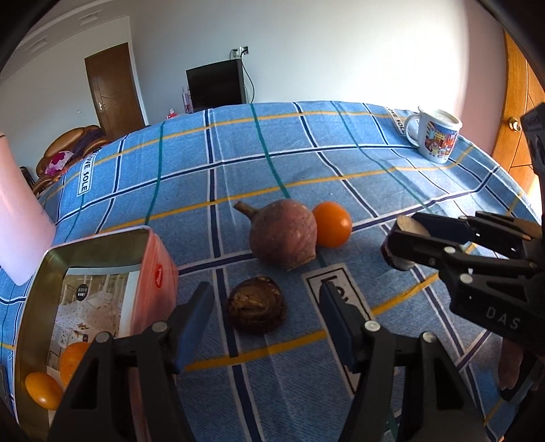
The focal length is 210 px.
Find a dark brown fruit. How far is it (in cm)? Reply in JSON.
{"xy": [256, 305], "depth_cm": 11.4}
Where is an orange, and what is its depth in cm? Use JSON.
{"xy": [331, 224], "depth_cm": 15.1}
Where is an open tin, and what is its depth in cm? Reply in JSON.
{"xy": [102, 248], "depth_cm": 13.7}
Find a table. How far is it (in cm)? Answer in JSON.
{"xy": [306, 153], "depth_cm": 28.1}
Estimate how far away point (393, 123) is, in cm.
32.9
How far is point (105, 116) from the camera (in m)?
2.505
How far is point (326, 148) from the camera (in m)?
0.289
